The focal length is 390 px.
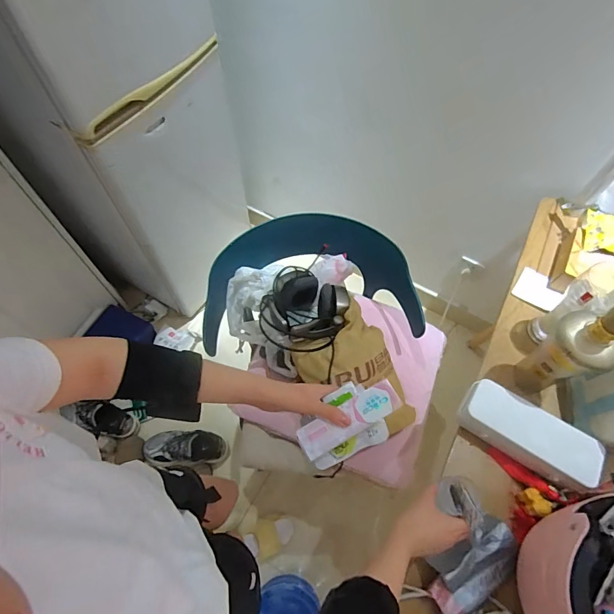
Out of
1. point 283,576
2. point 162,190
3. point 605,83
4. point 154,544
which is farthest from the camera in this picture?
point 162,190

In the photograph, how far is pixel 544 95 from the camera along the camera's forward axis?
0.92 meters

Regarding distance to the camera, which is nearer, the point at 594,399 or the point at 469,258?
the point at 594,399

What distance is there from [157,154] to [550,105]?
4.201 ft

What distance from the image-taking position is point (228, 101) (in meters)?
1.31

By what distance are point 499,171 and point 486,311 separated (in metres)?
0.55

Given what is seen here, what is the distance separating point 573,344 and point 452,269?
2.831 ft

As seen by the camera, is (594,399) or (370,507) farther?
(370,507)

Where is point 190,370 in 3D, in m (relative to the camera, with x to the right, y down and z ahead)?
(-0.141, 0.077, 0.470)

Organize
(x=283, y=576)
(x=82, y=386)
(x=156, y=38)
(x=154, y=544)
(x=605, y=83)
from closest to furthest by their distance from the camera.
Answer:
(x=154, y=544) < (x=82, y=386) < (x=605, y=83) < (x=156, y=38) < (x=283, y=576)

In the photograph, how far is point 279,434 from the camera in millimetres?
920

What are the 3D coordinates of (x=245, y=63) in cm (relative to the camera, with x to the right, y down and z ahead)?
(-18.4, -73.3, 116.7)

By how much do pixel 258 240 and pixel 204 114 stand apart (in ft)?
2.34

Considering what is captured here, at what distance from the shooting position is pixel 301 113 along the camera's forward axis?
1369 mm

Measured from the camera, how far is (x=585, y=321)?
57.9 cm

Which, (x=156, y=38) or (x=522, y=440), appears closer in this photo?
(x=522, y=440)

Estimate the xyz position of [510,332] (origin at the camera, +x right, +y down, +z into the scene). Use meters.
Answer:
(0.420, 0.052, 0.800)

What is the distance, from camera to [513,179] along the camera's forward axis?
1133 mm

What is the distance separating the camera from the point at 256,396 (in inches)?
19.69

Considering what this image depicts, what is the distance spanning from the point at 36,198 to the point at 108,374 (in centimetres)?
88.6

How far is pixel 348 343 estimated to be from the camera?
786 millimetres

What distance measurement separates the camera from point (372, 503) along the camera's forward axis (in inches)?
50.25

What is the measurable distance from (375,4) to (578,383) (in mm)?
1071
